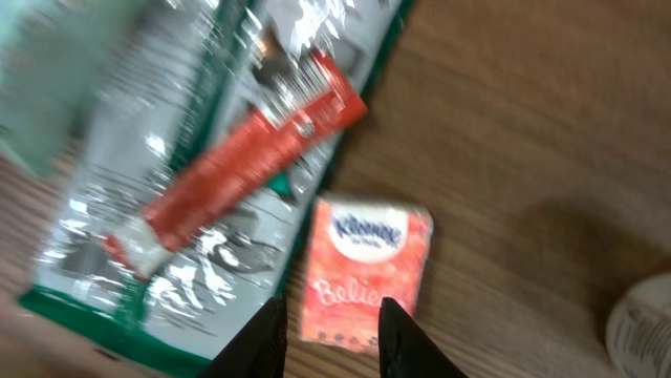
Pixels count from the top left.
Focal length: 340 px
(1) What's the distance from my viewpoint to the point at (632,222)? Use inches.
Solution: 6.7 inches
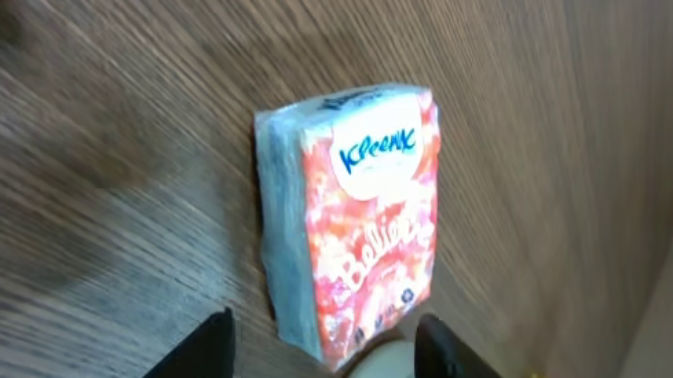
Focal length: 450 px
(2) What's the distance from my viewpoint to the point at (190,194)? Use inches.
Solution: 4.5 inches
